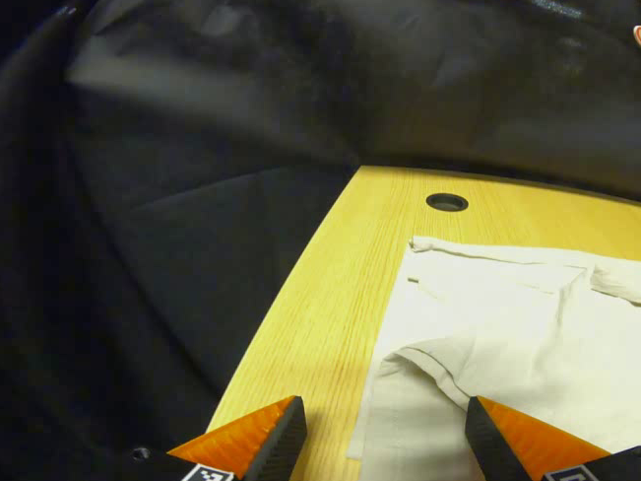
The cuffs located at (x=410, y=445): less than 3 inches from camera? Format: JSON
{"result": false}
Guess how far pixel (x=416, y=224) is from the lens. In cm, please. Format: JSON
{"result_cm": 34.2}
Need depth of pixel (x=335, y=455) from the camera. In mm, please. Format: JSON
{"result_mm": 127}
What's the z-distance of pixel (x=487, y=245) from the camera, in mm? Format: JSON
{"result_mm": 285}
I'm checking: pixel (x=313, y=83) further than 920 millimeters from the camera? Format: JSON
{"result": false}
